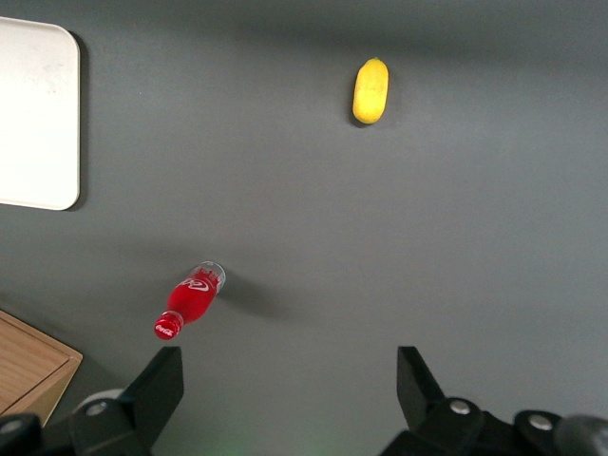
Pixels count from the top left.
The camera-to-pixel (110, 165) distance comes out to 568 mm.
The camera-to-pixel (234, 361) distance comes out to 635 mm.
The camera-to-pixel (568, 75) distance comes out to 550 mm.
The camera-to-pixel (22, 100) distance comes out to 546 mm.
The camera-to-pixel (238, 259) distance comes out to 599 mm.
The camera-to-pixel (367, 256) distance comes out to 601 mm.
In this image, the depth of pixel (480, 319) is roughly 625 mm.
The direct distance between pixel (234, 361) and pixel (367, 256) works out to 294 mm.
